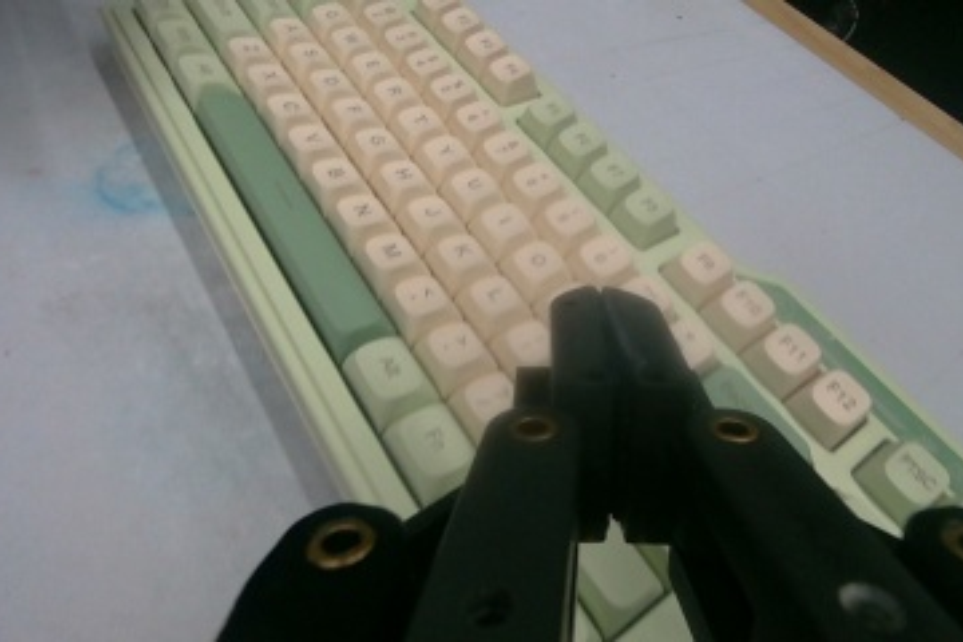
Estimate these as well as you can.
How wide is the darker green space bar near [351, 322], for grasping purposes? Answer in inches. 0.6
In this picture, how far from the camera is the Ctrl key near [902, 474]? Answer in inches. 6.0
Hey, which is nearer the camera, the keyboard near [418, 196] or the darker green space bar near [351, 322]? darker green space bar
